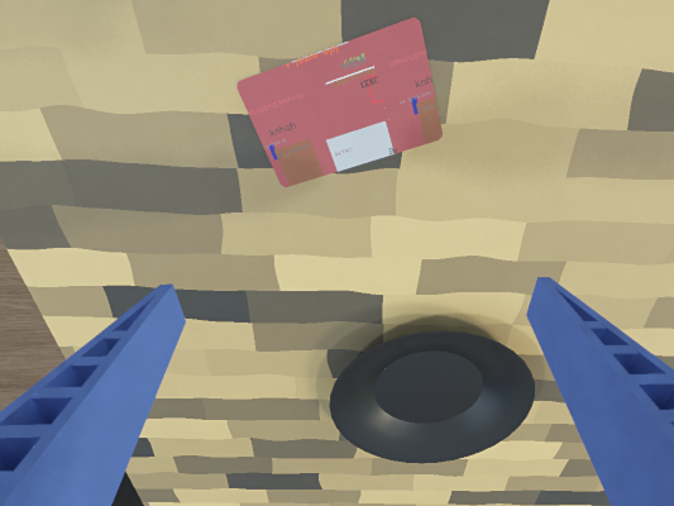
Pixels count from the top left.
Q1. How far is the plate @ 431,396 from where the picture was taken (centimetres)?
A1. 28.8

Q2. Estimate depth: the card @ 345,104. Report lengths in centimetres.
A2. 18.6

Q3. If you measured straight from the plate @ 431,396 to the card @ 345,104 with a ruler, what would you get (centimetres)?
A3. 21.5

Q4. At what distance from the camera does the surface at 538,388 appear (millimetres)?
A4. 285

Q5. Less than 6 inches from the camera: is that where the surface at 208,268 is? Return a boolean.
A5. False

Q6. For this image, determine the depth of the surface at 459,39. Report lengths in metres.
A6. 0.170

